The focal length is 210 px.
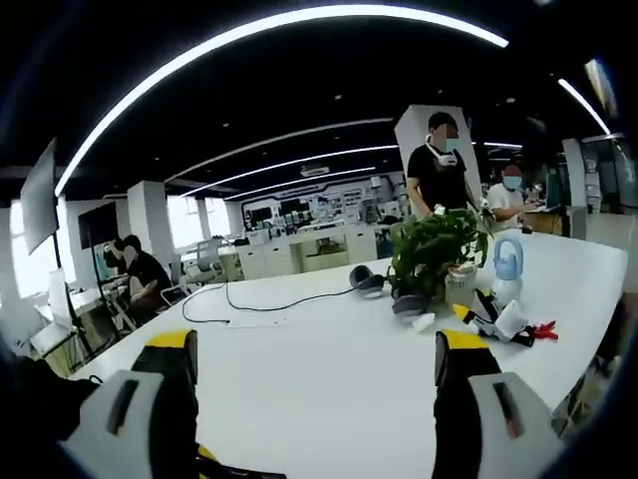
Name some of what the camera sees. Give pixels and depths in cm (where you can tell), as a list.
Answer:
- long white desk (329, 359): 45.1 cm
- leafy green plant (434, 249): 54.4 cm
- black shirt (436, 172)
- black cable (264, 309)
- pale blue bottle (506, 261)

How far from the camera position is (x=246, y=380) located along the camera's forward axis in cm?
39.1

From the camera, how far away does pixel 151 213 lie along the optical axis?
2.826 meters

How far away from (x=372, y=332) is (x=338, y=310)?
0.192 m

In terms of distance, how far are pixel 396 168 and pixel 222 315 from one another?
4.807m

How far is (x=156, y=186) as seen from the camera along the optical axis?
2977mm

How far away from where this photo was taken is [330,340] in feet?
1.746

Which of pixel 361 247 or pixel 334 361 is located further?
pixel 361 247

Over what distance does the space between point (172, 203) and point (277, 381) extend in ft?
14.746

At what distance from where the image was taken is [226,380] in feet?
1.275

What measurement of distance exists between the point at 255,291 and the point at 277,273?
5.062 feet

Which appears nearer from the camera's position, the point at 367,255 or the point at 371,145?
the point at 367,255

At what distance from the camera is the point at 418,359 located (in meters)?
0.376

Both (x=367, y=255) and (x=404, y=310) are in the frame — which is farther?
(x=367, y=255)

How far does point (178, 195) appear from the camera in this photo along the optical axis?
3864 millimetres

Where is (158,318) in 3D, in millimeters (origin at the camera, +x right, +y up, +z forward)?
(-790, -393, 765)

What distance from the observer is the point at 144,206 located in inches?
105.20

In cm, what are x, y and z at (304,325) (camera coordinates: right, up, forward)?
(-4.2, -27.9, 64.1)
